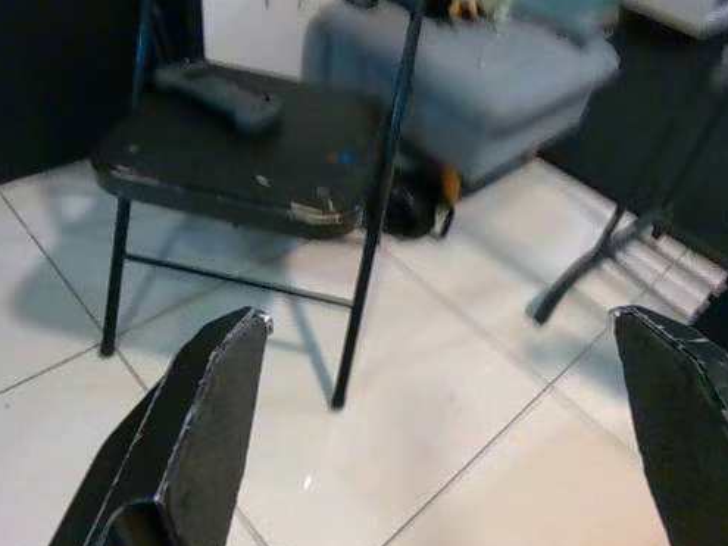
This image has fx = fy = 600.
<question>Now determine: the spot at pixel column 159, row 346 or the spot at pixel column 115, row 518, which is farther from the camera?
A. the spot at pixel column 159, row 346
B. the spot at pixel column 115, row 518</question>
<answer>A</answer>
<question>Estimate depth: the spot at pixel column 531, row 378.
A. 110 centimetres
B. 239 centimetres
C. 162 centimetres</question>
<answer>A</answer>
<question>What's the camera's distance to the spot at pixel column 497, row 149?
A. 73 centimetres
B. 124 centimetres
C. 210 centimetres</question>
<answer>B</answer>
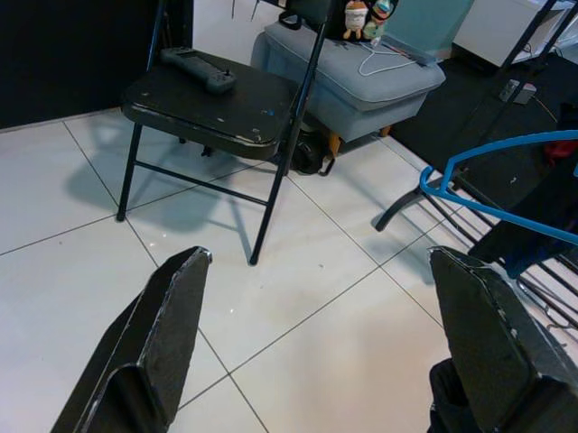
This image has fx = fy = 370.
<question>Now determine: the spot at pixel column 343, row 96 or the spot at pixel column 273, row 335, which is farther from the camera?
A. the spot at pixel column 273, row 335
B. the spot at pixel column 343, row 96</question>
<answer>B</answer>
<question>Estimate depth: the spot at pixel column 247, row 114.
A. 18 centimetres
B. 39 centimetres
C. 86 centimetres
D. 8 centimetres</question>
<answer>C</answer>
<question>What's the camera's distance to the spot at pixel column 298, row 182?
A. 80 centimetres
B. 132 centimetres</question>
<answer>B</answer>
